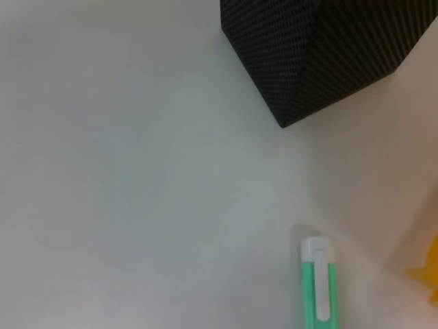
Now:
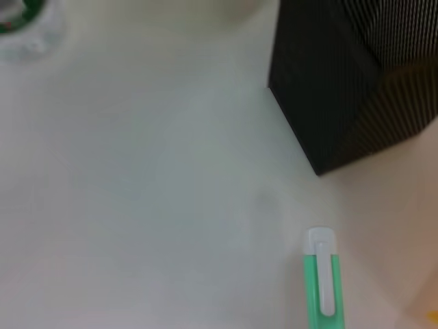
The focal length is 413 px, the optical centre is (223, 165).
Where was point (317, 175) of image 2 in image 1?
[282, 127]
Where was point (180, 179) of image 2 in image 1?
[130, 145]
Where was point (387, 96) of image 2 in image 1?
[342, 25]
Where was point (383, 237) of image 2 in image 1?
[358, 189]
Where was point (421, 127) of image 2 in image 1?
[396, 61]
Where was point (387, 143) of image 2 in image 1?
[357, 84]
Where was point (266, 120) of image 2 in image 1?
[222, 70]
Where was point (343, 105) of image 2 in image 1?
[294, 41]
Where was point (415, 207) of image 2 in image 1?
[393, 153]
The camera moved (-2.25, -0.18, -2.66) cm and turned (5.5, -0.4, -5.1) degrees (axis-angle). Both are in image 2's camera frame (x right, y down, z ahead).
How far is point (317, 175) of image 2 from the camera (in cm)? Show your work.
In image 1: (282, 127)
Lens distortion: small
With the camera's turn undone = (282, 127) rotated by (-5.5, 0.4, 5.1) degrees = (286, 172)
Shift in x = 286 - 317 = -31 px
Pixels from centre = 286 - 223 = 63 px
Depth = (focal length * move right - pixels from centre * move ahead) / shift = (413 * (-2.25) - 63 * (-2.66)) / (-31) = (-929.25 - (-167.58)) / (-31) = -761.67 / (-31) = 24.6 cm
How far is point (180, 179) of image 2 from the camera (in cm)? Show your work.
In image 1: (130, 145)
Lens distortion: small
With the camera's turn undone = (130, 145) rotated by (-5.5, 0.4, 5.1) degrees = (133, 177)
Shift in x = 133 - 180 = -47 px
Pixels from centre = 133 - 223 = -90 px
Depth = (focal length * move right - pixels from centre * move ahead) / shift = (413 * (-2.25) - (-90) * (-2.66)) / (-47) = (-929.25 - 239.4) / (-47) = -1168.65 / (-47) = 24.9 cm
